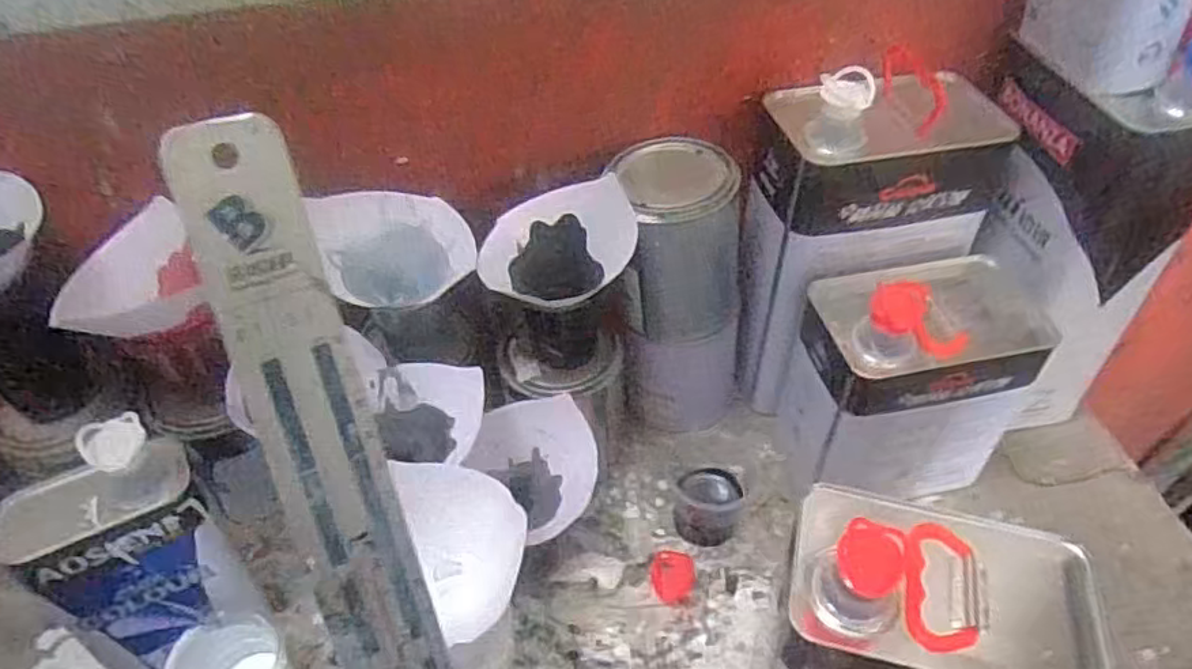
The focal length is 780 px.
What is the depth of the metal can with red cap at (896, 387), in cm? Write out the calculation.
Opposite edges: (786, 368), (1045, 368)
Actual size ≈ 21.5 cm
Size in pixels = 1045 − 786 = 259 px
Distance = focal length × actual size / size in pixels = 780 × 21.5 / 259 = 64.7 cm
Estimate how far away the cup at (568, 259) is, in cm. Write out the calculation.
Opposite edges: (563, 186), (563, 369)
Actual size ≈ 14.5 cm
Size in pixels = 369 − 186 = 183 px
Distance = focal length × actual size / size in pixels = 780 × 14.5 / 183 = 61.8 cm
